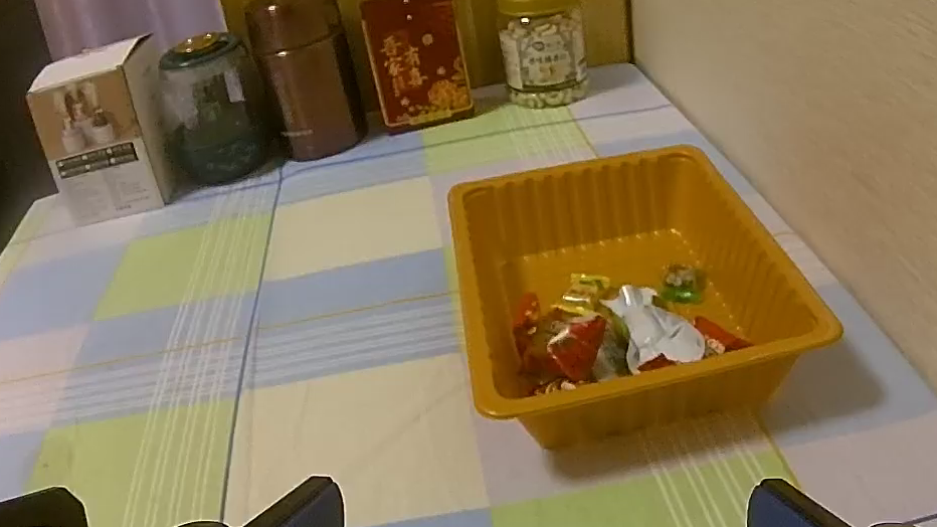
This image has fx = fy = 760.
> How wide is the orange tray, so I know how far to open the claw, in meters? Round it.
roughly 0.21 m
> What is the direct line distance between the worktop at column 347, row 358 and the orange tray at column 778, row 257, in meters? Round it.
0.32 m
